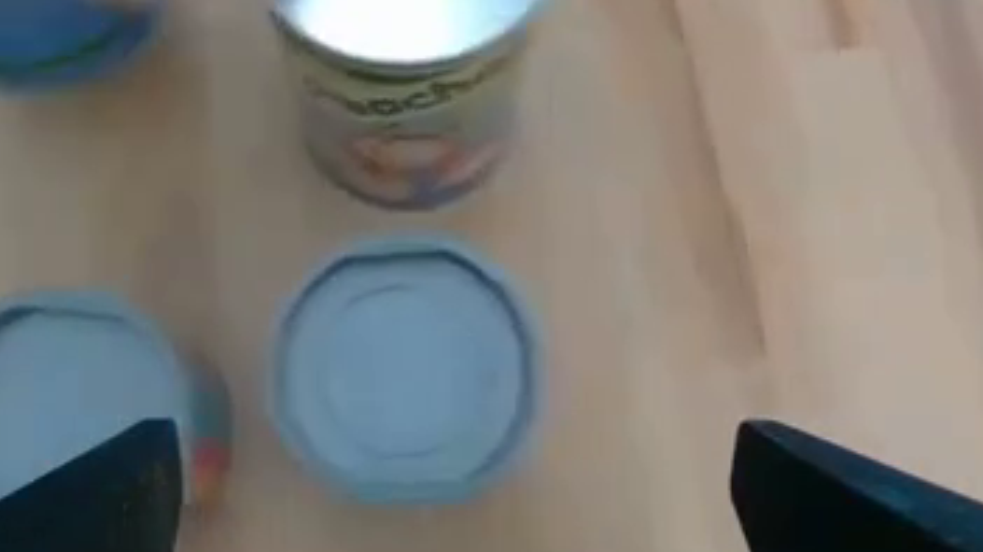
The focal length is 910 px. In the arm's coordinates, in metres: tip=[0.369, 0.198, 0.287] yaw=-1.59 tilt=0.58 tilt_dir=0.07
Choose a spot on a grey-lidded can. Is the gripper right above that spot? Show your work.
Grey-lidded can: pixel (401, 371)
Where the gripper would land: (454, 472)
Error right in the picture ≈ -0.011 m
Error up in the picture ≈ 0.024 m
Picture right, in the arm's axes = (cos(yaw), sin(yaw)) = (cos(-1.59), sin(-1.59)) = (-0.019, -1.000)
Picture up, in the arm's axes = (-sin(yaw), cos(yaw)) = (1.000, -0.019)
Move = error right · picture right + error up · picture up = -0.011 · (-0.019, -1.000) + 0.024 · (1.000, -0.019) = (0.024, 0.011) m
Goal = tip + move = (0.369, 0.198) + (0.024, 0.011) = (0.393, 0.209) m
Length of the move = √(0.024² + 0.011²) = 0.026 m
Lined up (within 0.02 m)? 0.026 ≥ 0.02, so no
